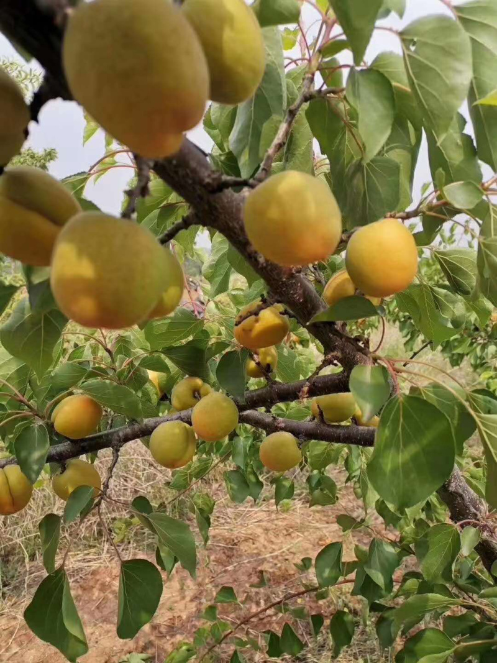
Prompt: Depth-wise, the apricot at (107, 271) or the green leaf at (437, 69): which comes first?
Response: The apricot

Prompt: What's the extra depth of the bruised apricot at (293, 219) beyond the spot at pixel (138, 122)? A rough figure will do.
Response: Roughly 55 millimeters

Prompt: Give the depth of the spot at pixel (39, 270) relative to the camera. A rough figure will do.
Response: Roughly 319 millimeters

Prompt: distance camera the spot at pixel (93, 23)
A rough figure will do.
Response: Roughly 234 millimeters

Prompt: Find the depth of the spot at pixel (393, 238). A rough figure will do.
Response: Roughly 350 millimeters

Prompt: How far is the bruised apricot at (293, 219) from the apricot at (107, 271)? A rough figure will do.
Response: Roughly 87 millimeters

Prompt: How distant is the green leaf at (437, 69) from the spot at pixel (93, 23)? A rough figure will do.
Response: Roughly 175 millimeters

